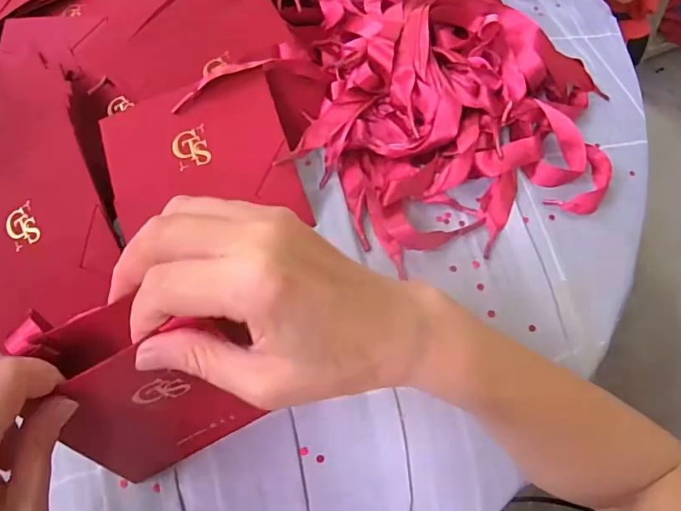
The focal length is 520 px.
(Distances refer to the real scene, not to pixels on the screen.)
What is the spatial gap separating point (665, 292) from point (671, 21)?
45.17 inches

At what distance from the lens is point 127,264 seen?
19.4cm

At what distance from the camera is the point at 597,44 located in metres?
0.489

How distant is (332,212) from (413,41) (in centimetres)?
15.0

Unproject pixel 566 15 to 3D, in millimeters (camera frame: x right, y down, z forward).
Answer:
(252, -286, 516)

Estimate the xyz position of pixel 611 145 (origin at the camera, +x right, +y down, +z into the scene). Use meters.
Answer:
(0.234, -0.100, 0.402)

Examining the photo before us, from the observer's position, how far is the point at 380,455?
0.960 ft

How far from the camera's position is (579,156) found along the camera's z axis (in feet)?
1.235

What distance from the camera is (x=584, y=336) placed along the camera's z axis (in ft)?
1.033

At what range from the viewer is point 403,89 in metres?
0.383

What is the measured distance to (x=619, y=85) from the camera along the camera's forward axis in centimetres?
44.7

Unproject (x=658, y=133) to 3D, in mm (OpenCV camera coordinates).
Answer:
(1055, -425, 1470)

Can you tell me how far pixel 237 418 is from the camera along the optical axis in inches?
11.63

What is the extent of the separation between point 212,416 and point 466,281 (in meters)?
0.191

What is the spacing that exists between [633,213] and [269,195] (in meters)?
0.283

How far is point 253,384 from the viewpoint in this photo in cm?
19.0
